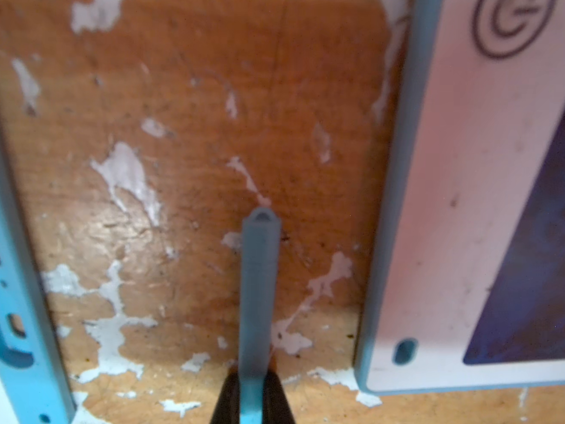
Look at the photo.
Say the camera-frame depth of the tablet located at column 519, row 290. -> ~7.4 cm
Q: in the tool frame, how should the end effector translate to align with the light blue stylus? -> 0.1 cm to the right and 6.0 cm up
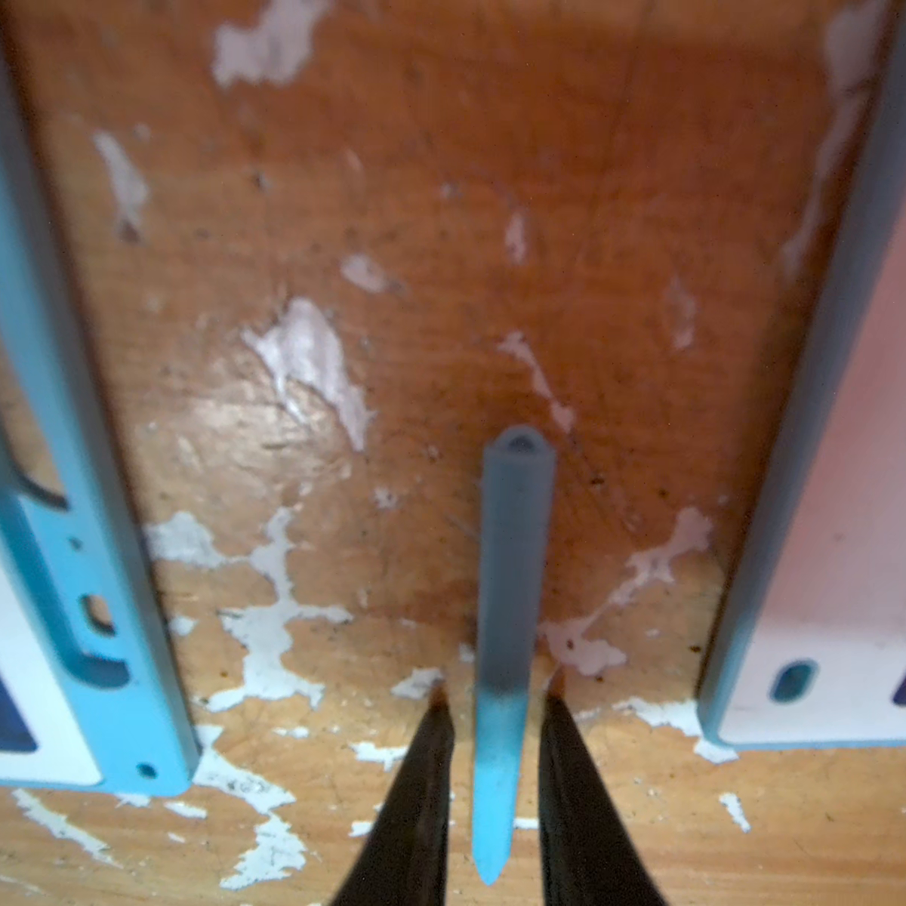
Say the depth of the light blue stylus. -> ~6.1 cm
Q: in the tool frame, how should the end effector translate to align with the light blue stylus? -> 0.2 cm to the right and 5.9 cm up
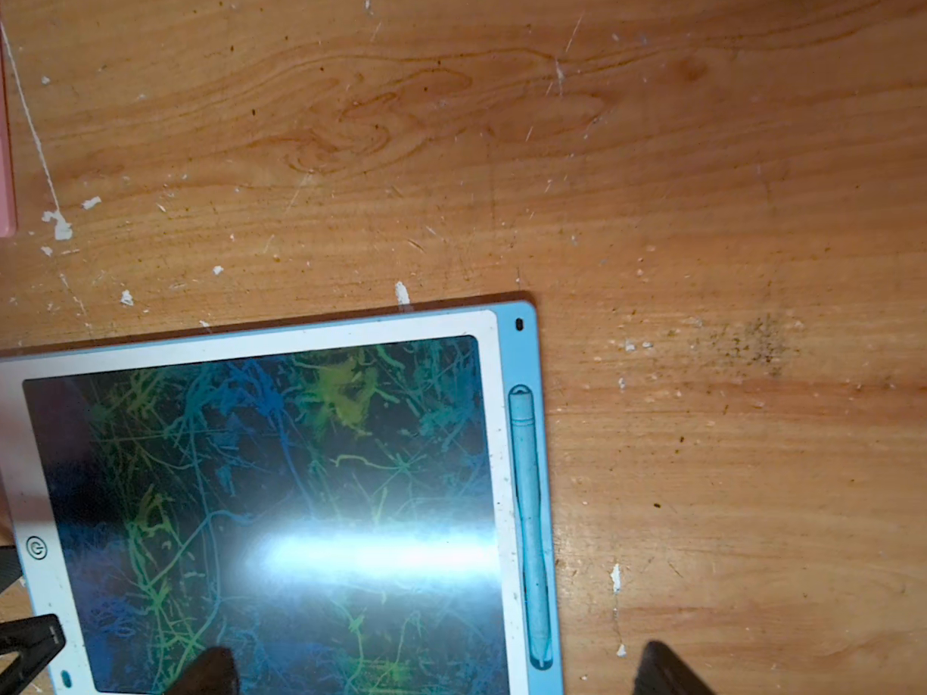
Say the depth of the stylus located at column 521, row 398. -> ~21.3 cm
